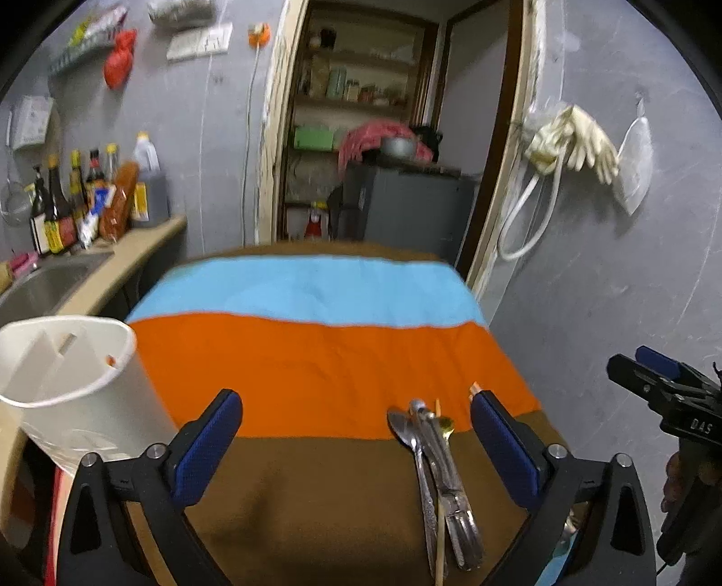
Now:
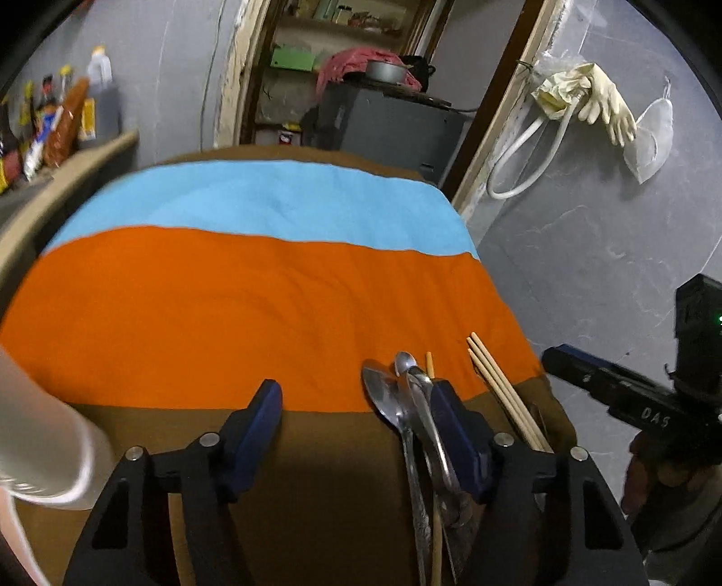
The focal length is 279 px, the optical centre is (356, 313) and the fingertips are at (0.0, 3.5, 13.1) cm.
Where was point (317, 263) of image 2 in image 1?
[353, 341]
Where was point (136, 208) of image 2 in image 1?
[209, 296]
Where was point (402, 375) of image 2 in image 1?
[414, 414]
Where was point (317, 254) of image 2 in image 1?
[353, 334]
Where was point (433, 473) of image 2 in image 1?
[436, 477]
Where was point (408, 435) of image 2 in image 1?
[418, 452]
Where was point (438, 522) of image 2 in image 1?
[441, 512]
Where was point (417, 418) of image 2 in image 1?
[424, 441]
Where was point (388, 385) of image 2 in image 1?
[406, 422]
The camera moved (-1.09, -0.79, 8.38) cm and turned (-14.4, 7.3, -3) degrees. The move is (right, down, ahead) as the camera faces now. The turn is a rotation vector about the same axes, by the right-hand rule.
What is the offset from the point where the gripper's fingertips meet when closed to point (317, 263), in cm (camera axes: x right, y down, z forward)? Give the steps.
In image 1: (353, 341)
Lens distortion: small
Without the rotation = (353, 341) rotated by (14.4, -7.3, 3) degrees = (317, 269)
Parallax in y = 269 - 263 = 6 px, too small to triangulate
Depth ≈ 22.4 cm
Right of the camera = (x - centre x) · depth / focal length = (317 - 356) · 22.4 / 279 = -3.1 cm
Down from the camera = (y - centre y) · depth / focal length = (263 - 313) · 22.4 / 279 = -4.0 cm
Offset = (right, down, depth) - fingertips = (-3.1, -4.0, 22.4) - (0.0, 3.5, 13.1) = (-3.1, -7.5, 9.3) cm
Is that point where the fingertips would close? no
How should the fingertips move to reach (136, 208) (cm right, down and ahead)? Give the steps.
In image 1: (209, 296)
Lens distortion: too large to triangulate
Depth ≈ 19.1 cm
Right of the camera ≈ -21.2 cm
Down from the camera ≈ -10.2 cm
Offset = (right, down, depth) - fingertips = (-21.2, -10.2, 19.1) - (0.0, 3.5, 13.1) = (-21.2, -13.7, 6.0) cm
Is that point where the fingertips would close? no
